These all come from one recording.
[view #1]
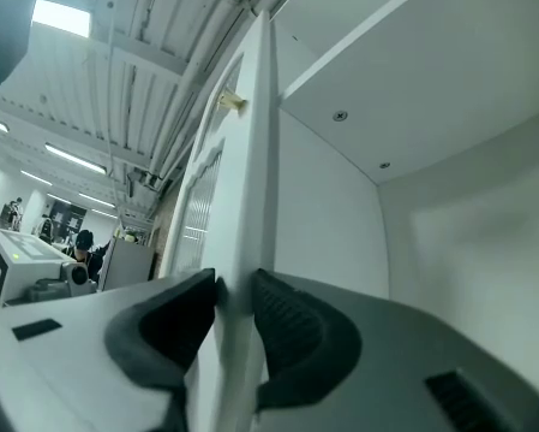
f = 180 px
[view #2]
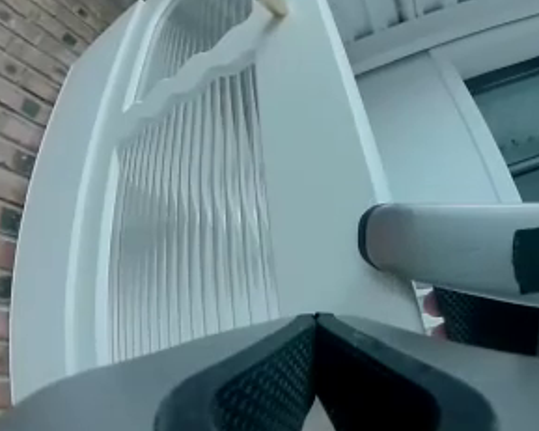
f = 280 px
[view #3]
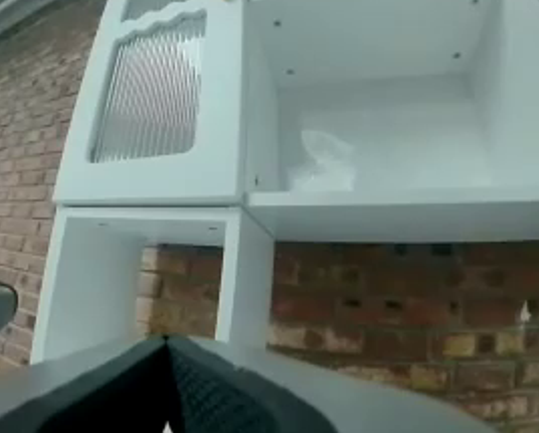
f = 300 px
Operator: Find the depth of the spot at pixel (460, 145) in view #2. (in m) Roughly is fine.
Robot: Somewhere near 1.18 m.
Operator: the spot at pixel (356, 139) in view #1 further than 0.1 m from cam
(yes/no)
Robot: yes
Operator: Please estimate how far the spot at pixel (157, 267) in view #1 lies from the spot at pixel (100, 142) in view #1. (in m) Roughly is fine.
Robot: Just about 2.20 m.
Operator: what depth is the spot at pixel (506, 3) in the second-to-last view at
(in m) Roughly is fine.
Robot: Its depth is about 1.02 m.
